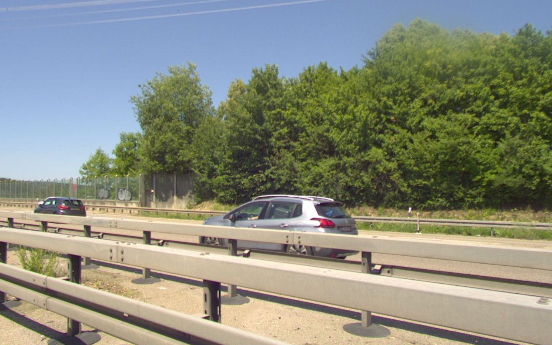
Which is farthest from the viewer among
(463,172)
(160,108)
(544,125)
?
(160,108)

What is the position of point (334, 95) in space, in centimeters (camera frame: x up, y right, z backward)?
(537, 408, -3158)

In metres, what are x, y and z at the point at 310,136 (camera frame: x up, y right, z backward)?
(2.64, 2.57, -33.59)

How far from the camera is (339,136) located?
30349 mm

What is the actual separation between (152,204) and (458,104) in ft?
88.6

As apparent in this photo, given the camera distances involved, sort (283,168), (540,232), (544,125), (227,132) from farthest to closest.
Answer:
(227,132)
(283,168)
(544,125)
(540,232)

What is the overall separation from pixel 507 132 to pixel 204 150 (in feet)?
76.7

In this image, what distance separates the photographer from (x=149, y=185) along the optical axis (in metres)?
40.6

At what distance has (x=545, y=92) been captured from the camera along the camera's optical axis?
27.2 m

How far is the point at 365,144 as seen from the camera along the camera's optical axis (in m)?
30.3

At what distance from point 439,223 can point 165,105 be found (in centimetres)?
3587

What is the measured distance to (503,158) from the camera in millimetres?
27167

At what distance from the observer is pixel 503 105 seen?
28371 millimetres

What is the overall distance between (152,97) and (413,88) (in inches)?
916

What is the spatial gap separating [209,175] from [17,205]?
1249 inches

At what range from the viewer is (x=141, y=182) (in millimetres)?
39780

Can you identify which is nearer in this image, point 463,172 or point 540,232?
point 540,232

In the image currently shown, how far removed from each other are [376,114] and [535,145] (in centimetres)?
936

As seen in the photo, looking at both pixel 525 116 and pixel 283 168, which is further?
pixel 283 168

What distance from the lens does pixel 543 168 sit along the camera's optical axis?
80.3 ft

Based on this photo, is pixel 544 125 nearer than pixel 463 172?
Yes

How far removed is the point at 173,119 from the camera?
39.8 metres

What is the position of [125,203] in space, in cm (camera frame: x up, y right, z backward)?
(-292, -1465, -4088)
